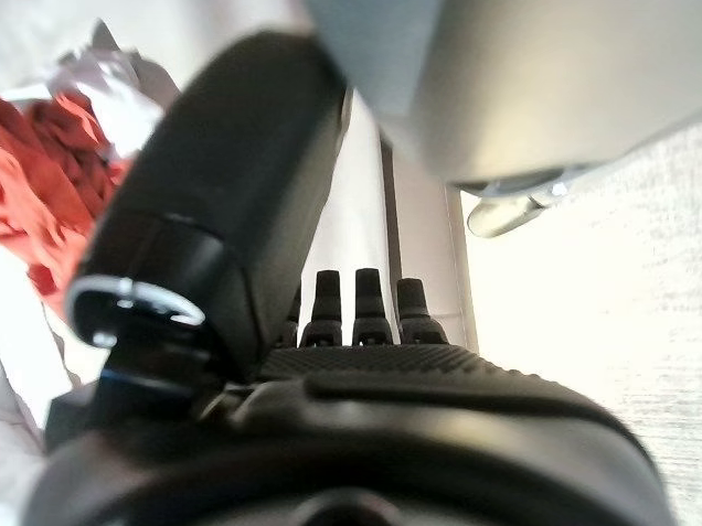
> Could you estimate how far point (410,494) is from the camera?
Looks like 4.6cm.
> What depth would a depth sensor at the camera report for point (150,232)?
Roughly 4.9cm from the viewpoint.
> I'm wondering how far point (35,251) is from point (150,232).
Around 32.7cm.
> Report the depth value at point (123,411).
About 5.0cm from the camera.
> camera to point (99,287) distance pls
Approximately 4.9cm.
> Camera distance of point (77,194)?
The camera is 26.5cm from point (77,194).
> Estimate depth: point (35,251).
That's 26.7cm.
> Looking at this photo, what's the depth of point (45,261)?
Roughly 27.1cm.
